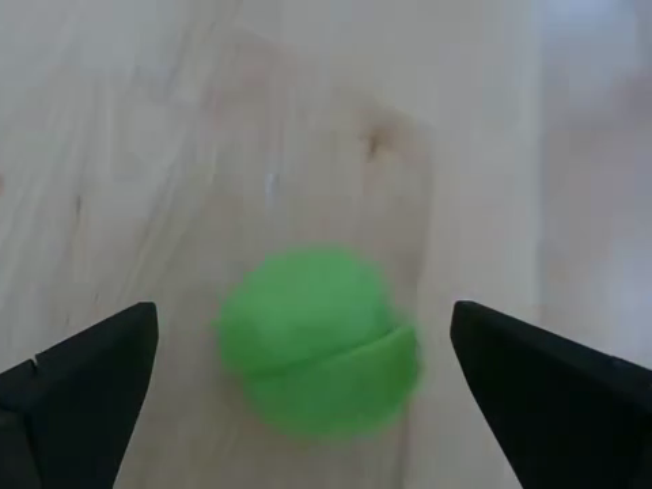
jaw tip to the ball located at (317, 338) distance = 0.5 cm
